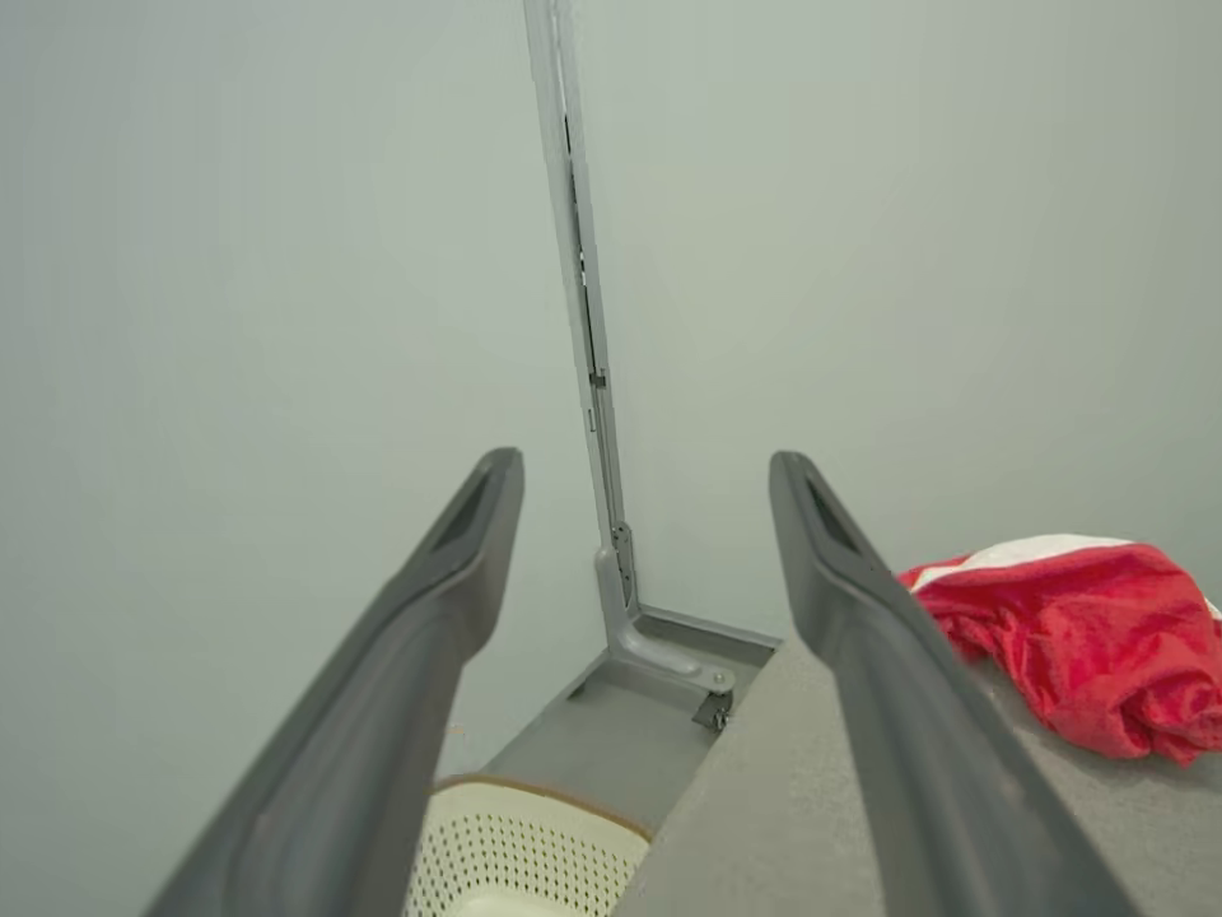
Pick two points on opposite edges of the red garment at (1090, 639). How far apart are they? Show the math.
Actual size: about 12.9 cm
Edge pixels: (1031, 710), (1163, 553)
Size in pixels = sqrt((1163 - 1031)^2 + (710 - 553)^2) = 205 px
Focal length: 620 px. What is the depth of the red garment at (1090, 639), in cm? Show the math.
Distance = focal length * actual size / size in pixels = 620 * 12.9 / 205 = 39.0 cm
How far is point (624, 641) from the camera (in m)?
0.96
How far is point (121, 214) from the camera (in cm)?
44.8
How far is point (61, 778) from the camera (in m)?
0.43
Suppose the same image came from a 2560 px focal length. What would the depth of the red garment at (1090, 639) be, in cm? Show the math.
Distance = focal length * actual size / size in pixels = 2560 * 12.9 / 205 = 161.1 cm
